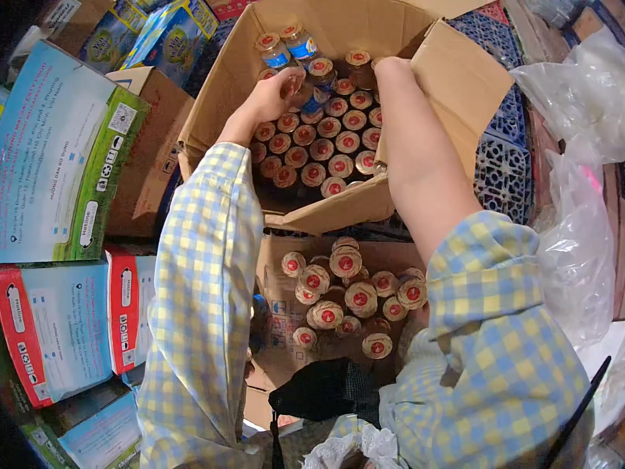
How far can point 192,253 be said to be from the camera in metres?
0.190

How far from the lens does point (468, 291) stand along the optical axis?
10.1 cm

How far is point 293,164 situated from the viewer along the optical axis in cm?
45.7

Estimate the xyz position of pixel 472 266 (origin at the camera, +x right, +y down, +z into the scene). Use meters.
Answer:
(0.082, 0.017, 0.104)

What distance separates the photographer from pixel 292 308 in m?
0.519

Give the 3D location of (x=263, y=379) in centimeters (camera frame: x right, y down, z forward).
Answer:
(-13.3, 36.9, 52.7)

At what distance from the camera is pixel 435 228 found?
5.29 inches

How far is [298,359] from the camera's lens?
50.8cm

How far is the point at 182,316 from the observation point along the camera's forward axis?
16.0cm

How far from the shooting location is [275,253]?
0.527m

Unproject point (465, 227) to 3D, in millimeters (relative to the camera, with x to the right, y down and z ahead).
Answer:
(82, -4, 111)

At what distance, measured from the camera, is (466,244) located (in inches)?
4.31
